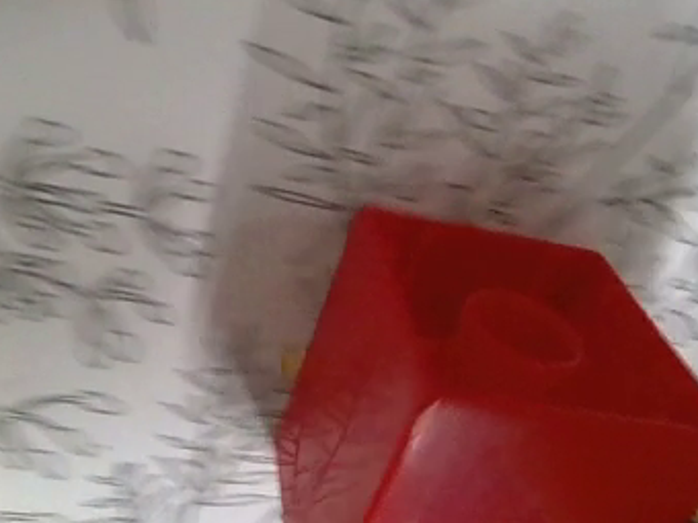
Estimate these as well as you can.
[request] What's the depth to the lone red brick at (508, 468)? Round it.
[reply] approximately 7 centimeters
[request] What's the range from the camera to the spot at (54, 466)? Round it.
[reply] approximately 11 centimeters
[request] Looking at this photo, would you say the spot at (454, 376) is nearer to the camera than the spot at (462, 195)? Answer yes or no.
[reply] yes
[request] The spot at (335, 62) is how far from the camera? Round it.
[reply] approximately 8 centimeters
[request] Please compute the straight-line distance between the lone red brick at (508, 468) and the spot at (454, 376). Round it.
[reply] approximately 1 centimeter
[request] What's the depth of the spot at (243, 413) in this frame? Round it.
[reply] approximately 11 centimeters
